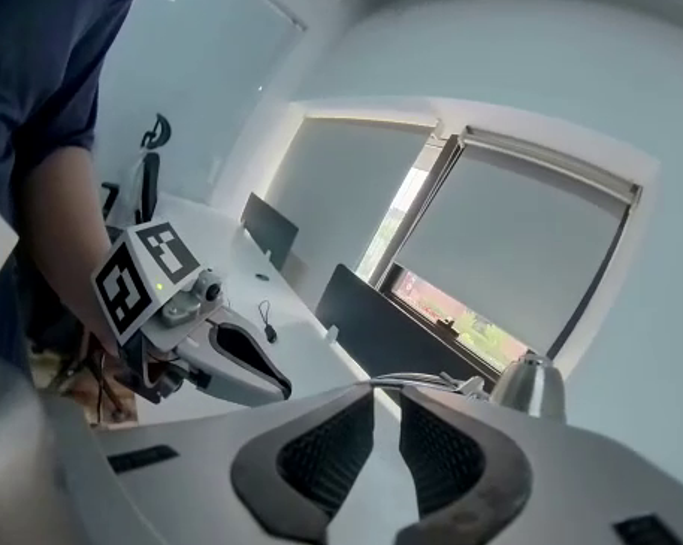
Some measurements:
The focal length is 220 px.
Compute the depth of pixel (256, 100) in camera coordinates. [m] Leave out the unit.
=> 1.53
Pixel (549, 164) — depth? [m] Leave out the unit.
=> 0.56
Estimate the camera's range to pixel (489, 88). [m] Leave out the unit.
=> 0.58
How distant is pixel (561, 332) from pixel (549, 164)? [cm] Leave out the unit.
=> 61
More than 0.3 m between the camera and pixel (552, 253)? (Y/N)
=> Y
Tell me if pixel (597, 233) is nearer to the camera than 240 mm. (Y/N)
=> N
